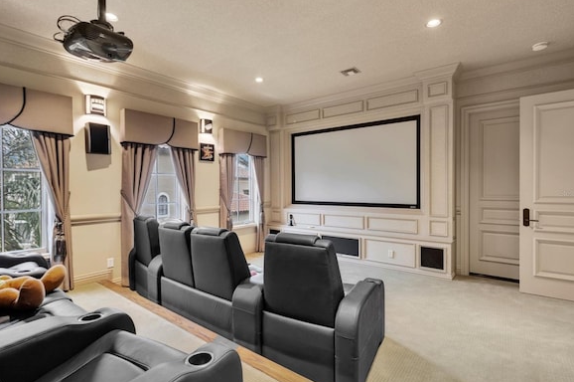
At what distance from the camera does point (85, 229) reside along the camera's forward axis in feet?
11.5

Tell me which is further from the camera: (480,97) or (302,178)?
(302,178)

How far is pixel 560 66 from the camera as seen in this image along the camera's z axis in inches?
147

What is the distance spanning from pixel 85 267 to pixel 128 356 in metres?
2.87

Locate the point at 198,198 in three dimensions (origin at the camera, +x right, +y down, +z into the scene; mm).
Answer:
(-1407, 118, 4775)

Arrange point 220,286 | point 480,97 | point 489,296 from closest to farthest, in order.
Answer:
point 220,286 < point 489,296 < point 480,97

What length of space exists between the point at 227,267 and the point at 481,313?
101 inches

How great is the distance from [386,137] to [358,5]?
98.4 inches

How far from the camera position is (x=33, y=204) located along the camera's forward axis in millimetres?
3241

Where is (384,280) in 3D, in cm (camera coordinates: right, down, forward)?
(130, 119, 414)

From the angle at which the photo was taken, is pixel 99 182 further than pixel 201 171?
No

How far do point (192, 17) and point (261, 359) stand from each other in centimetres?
285

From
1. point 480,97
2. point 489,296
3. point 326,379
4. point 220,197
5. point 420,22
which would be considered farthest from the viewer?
point 220,197

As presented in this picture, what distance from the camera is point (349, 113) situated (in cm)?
514

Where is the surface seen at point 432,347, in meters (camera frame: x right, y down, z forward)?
(1.13, 1.22, 2.43)

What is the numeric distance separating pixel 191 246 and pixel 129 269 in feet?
4.93

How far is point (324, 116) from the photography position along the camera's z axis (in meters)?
5.44

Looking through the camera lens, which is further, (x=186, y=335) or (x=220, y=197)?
(x=220, y=197)

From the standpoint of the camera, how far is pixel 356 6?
265 cm

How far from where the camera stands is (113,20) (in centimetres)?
275

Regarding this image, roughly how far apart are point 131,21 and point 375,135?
11.9ft

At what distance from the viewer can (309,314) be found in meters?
1.90

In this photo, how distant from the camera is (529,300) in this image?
339 cm
